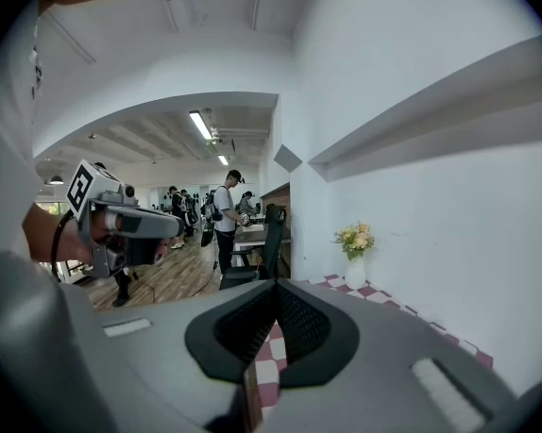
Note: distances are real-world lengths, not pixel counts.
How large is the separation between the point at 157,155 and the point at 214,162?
2585 mm

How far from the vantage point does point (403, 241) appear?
1.449 ft

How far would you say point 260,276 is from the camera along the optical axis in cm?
132.3

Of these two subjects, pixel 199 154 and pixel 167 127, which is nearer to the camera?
pixel 167 127

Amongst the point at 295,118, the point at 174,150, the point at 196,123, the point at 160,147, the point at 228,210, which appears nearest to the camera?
the point at 295,118

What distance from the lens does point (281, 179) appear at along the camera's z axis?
7.326 feet

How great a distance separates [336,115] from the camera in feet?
1.87

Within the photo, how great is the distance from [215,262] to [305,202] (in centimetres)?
184.7

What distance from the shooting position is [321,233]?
105.4cm

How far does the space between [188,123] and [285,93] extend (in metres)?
3.69

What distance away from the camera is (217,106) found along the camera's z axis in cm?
115.9

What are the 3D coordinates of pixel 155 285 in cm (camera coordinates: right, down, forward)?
(-181.1, 108.4, 179.3)

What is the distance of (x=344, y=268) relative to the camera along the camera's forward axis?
34.11 inches

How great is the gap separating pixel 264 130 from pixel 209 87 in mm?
2290

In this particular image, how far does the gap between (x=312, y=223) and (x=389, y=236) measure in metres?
0.57

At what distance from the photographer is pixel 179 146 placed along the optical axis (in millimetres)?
4663

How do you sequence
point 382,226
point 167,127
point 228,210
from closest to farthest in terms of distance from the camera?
point 382,226, point 228,210, point 167,127

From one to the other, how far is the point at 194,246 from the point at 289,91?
13.935 feet

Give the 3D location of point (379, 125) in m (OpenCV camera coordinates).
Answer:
(0.417, -0.352, 0.407)

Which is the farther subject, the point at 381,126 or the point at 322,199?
the point at 322,199

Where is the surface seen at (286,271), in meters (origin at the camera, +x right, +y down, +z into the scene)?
(0.259, 0.938, 2.347)

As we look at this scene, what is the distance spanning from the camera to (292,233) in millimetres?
1400
